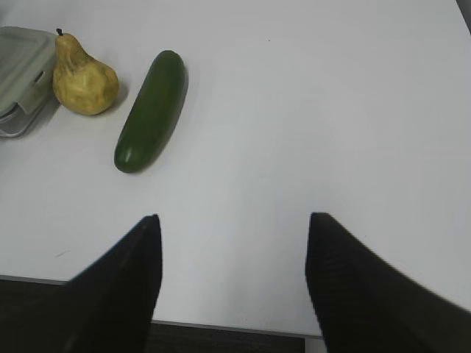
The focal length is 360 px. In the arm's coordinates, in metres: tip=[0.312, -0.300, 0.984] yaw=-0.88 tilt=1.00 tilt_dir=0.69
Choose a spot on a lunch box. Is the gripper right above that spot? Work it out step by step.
Lunch box: pixel (22, 66)
Where the gripper would land: (229, 338)
Error right in the picture ≈ -0.231 m
Error up in the picture ≈ 0.276 m
Picture right, in the arm's axes = (cos(yaw), sin(yaw)) = (cos(-0.88), sin(-0.88)) = (0.637, -0.771)
Picture up, in the arm's axes = (-sin(yaw), cos(yaw)) = (0.771, 0.637)
Move = error right · picture right + error up · picture up = -0.231 · (0.637, -0.771) + 0.276 · (0.771, 0.637) = (0.066, 0.354) m
Goal = tip + move = (0.312, -0.300) + (0.066, 0.354) = (0.378, 0.054) m
Length of the move = √(0.066² + 0.354²) = 0.360 m
Lined up (within 0.02 m)? 0.360 ≥ 0.02, so no
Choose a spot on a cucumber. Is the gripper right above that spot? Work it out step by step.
Cucumber: pixel (152, 110)
Where the gripper would land: (229, 338)
Error right in the picture ≈ -0.086 m
Error up in the picture ≈ 0.232 m
Picture right, in the arm's axes = (cos(yaw), sin(yaw)) = (cos(-0.88), sin(-0.88)) = (0.637, -0.771)
Picture up, in the arm's axes = (-sin(yaw), cos(yaw)) = (0.771, 0.637)
Move = error right · picture right + error up · picture up = -0.086 · (0.637, -0.771) + 0.232 · (0.771, 0.637) = (0.124, 0.214) m
Goal = tip + move = (0.312, -0.300) + (0.124, 0.214) = (0.436, -0.086) m
Length of the move = √(0.124² + 0.214²) = 0.247 m
Lined up (within 0.02 m)? 0.247 ≥ 0.02, so no
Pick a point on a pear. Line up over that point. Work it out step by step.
Pear: pixel (83, 77)
Where the gripper would land: (229, 338)
Error right in the picture ≈ -0.163 m
Error up in the picture ≈ 0.264 m
Picture right, in the arm's axes = (cos(yaw), sin(yaw)) = (cos(-0.88), sin(-0.88)) = (0.637, -0.771)
Picture up, in the arm's axes = (-sin(yaw), cos(yaw)) = (0.771, 0.637)
Move = error right · picture right + error up · picture up = -0.163 · (0.637, -0.771) + 0.264 · (0.771, 0.637) = (0.100, 0.294) m
Goal = tip + move = (0.312, -0.300) + (0.100, 0.294) = (0.412, -0.006) m
Length of the move = √(0.100² + 0.294²) = 0.311 m
Lined up to begin with (within 0.02 m)? 0.311 ≥ 0.02, so no
